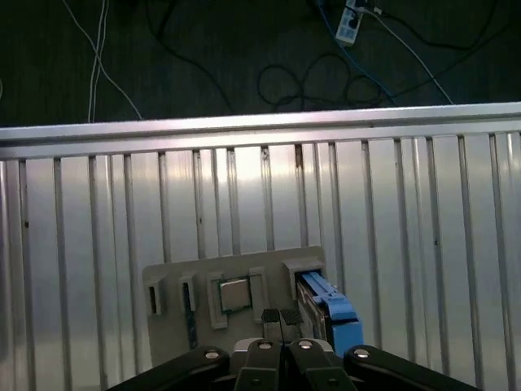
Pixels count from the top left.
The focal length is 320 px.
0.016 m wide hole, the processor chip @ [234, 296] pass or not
no
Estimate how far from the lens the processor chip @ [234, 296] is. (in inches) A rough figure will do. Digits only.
14
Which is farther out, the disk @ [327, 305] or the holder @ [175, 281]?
holder
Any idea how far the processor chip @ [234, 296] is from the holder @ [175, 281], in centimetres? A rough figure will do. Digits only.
7
